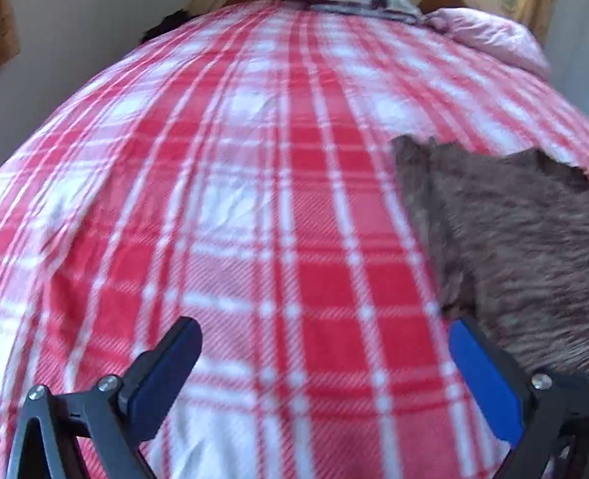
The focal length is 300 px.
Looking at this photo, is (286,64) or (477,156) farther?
(286,64)

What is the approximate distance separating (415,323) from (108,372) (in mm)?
170

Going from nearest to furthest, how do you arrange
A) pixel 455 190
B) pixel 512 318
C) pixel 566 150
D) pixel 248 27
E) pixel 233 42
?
1. pixel 512 318
2. pixel 455 190
3. pixel 566 150
4. pixel 233 42
5. pixel 248 27

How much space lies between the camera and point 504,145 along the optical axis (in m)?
0.300

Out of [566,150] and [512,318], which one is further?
[566,150]

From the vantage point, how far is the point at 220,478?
9.8 cm

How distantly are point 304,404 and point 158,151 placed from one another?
0.239m

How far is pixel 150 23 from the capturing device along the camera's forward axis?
48.68 inches

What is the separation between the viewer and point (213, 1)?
1.166 metres

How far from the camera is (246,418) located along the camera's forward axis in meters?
0.118

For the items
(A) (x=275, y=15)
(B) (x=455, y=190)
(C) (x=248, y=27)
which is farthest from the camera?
(A) (x=275, y=15)

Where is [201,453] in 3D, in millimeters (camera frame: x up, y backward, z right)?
(-96, -105, -45)

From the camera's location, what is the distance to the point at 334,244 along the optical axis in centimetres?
18.9

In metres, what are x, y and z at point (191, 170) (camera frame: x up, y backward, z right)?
(0.057, -0.233, -0.086)

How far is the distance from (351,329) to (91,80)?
0.702 meters

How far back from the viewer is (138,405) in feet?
0.208

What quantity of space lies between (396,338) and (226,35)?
2.452ft

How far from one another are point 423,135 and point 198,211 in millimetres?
239

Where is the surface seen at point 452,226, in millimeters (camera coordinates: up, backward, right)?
(9, -193, 113)

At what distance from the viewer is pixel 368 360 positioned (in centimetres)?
14.0

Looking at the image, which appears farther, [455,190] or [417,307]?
[455,190]

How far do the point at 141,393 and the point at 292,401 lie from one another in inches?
3.10

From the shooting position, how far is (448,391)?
126mm
